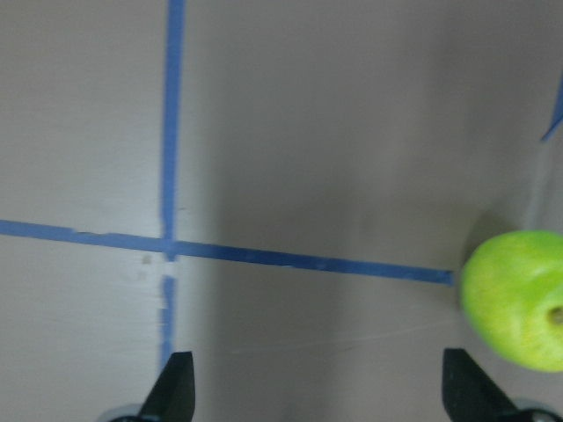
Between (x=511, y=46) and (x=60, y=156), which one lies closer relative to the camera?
(x=511, y=46)

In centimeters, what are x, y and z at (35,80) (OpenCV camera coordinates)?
(-16.3, -8.7, 26.8)

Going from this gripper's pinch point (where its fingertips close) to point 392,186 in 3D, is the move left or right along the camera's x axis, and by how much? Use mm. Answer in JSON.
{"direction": "right", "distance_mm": 63}

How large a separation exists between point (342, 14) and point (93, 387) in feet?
1.109

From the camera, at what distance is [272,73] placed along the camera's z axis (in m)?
0.263

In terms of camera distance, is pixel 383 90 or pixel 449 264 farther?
pixel 449 264

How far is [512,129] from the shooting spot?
0.269m

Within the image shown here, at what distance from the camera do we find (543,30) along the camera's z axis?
0.252 m

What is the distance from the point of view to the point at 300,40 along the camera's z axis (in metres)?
0.257

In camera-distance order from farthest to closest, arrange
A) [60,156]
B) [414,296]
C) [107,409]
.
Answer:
[107,409]
[414,296]
[60,156]

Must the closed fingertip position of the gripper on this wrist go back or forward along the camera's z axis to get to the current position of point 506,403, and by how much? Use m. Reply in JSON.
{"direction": "back", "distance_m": 0.050}

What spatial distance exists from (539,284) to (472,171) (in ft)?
0.270

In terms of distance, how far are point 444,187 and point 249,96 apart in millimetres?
146

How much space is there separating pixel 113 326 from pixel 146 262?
63 millimetres

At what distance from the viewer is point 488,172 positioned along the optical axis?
277 mm

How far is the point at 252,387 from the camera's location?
0.330 metres

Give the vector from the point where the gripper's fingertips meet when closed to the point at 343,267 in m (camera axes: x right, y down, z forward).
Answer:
(0.031, -0.017, 0.138)

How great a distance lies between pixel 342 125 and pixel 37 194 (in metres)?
0.220

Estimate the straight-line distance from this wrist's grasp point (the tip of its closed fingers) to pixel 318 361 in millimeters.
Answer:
172

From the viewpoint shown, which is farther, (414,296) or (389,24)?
(414,296)

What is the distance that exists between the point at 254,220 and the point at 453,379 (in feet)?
0.593

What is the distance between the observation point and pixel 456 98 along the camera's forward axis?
0.264 meters

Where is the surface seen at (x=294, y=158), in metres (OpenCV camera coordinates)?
(0.007, -0.037, 0.278)

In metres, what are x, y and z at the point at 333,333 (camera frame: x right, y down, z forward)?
(0.038, 0.093, 0.314)

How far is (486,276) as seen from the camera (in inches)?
10.26

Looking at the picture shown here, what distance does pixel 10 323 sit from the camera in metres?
0.319

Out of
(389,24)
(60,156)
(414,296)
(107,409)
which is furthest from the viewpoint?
(107,409)
